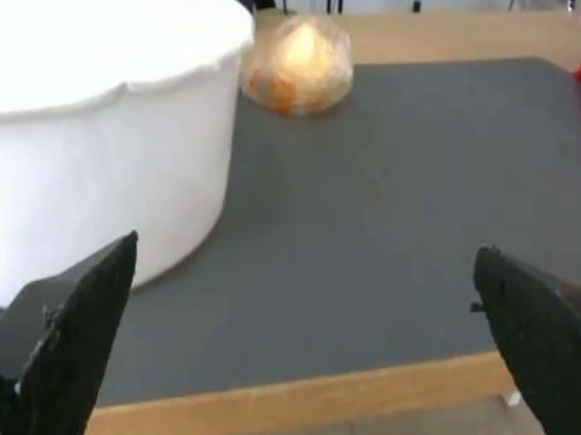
The image puts the point at (419, 123) at a depth of 43.3 cm.
Along the optical axis, the point at (550, 234) is offset behind the point at (300, 388) by 9.5 cm.
Of the point at (426, 315) and the point at (46, 210), the one farther from the camera is the point at (426, 315).
In camera coordinates, the point at (360, 178) has a depth of 34.8 cm.
The segment joining the point at (419, 123) and the point at (426, 315) has a length of 22.5 cm.
Measured from the camera, the point at (60, 188) is 19.0 cm away.
The distance separating the point at (300, 388) and the point at (46, 210) is roughly 13.1 cm.
